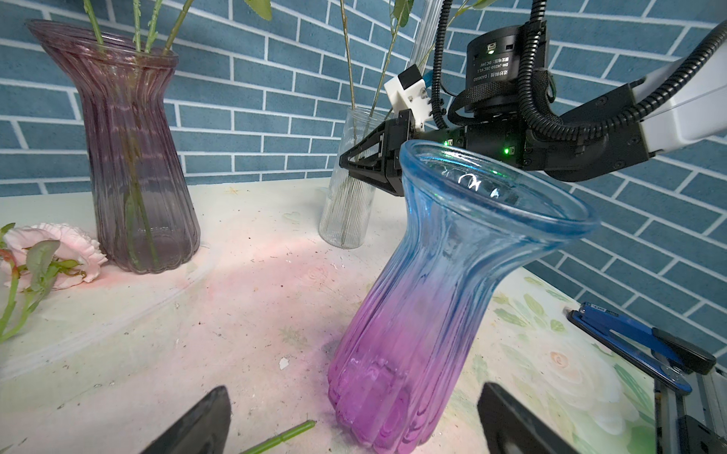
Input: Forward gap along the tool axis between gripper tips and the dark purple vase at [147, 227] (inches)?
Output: 7.9
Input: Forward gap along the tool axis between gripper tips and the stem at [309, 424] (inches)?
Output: 2.8
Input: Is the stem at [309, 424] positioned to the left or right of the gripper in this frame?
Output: left
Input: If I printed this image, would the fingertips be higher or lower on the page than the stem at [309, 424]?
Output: higher
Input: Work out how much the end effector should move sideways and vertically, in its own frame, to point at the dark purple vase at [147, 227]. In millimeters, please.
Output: left 234; down 27
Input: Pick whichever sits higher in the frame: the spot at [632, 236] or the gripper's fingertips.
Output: the spot at [632, 236]
